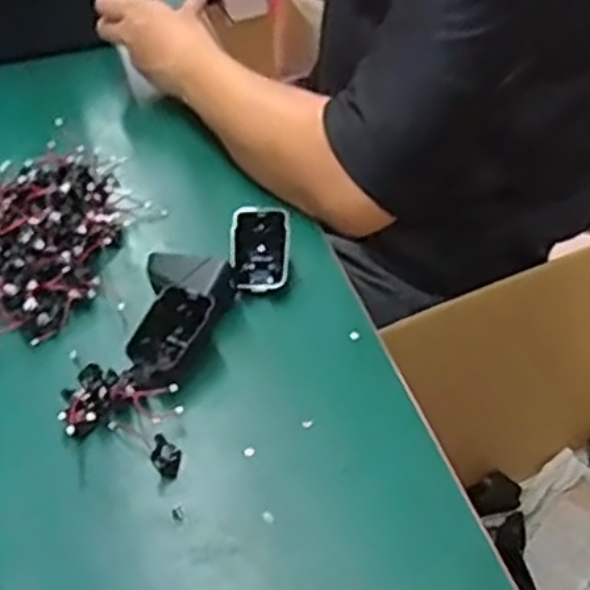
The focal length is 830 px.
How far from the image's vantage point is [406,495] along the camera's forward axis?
0.511 m

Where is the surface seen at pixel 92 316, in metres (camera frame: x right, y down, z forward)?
(-0.160, 0.018, 0.653)

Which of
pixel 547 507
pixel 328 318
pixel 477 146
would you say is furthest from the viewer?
pixel 547 507

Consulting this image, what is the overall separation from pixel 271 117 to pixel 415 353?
499 mm

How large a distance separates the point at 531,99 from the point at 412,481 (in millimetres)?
471

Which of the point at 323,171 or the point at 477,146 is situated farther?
the point at 477,146

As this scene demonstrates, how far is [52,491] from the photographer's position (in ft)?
1.735

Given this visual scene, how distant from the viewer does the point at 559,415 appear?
43.83 inches

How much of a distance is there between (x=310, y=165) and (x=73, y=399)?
294 millimetres

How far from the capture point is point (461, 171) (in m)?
0.850

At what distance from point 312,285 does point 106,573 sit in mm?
291

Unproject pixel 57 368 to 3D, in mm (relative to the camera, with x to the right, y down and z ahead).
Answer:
(-179, 55, 613)

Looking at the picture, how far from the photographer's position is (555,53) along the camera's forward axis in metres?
0.829

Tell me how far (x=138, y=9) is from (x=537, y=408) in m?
0.699

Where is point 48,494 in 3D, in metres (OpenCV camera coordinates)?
(-0.163, 0.131, 0.527)

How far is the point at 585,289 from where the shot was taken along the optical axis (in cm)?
105.8

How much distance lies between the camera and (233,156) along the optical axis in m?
0.799

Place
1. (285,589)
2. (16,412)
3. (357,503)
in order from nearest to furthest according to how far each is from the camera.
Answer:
(285,589), (357,503), (16,412)

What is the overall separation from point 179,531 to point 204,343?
0.169m

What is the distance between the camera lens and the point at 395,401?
1.902ft

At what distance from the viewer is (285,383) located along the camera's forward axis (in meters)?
0.596

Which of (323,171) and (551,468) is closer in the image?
(323,171)

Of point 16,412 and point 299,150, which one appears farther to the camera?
point 299,150
